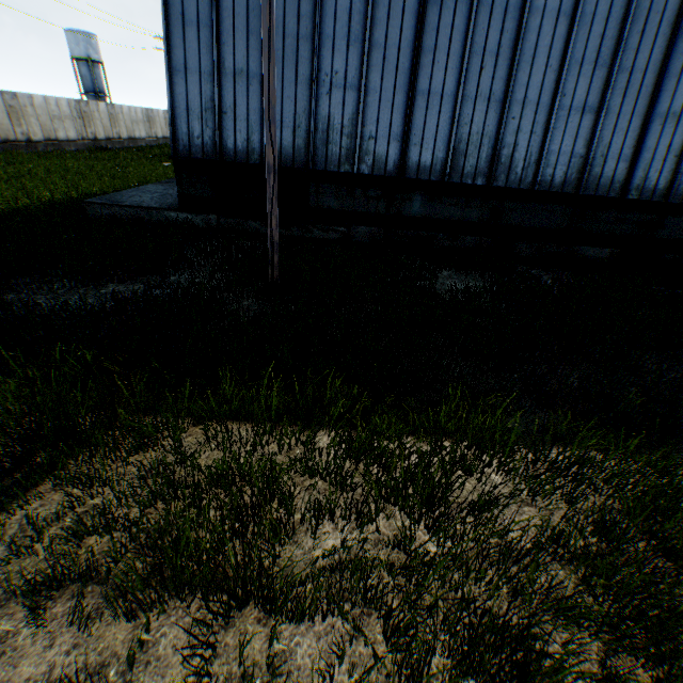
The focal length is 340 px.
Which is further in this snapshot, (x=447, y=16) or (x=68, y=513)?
(x=447, y=16)

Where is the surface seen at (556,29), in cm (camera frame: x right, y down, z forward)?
(610, -885, 968)

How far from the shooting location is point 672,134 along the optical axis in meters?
10.5

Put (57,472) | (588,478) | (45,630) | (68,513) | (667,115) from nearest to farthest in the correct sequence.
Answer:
(45,630) → (68,513) → (57,472) → (588,478) → (667,115)

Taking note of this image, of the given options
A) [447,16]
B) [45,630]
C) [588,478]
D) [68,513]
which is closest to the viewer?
[45,630]

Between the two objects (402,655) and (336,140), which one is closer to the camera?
(402,655)

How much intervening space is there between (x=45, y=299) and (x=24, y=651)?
21.1 feet

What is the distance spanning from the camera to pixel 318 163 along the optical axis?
35.5 ft

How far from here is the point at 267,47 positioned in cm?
547

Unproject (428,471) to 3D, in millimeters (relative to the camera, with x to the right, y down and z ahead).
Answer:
(903, 1347, 3547)

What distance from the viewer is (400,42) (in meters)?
9.81

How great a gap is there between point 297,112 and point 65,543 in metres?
11.5

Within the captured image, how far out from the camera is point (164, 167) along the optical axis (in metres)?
22.3

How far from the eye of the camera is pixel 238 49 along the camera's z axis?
32.5 ft

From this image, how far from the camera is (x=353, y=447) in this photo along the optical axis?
12.6 ft

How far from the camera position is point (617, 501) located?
12.4ft

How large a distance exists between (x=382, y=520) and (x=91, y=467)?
2.98 metres

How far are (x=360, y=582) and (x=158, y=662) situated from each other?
5.03 feet

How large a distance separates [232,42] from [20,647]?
43.1ft

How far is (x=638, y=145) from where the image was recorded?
415 inches

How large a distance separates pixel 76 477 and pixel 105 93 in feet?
248

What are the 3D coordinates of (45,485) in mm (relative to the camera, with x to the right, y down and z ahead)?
(-3010, 1459, 3471)
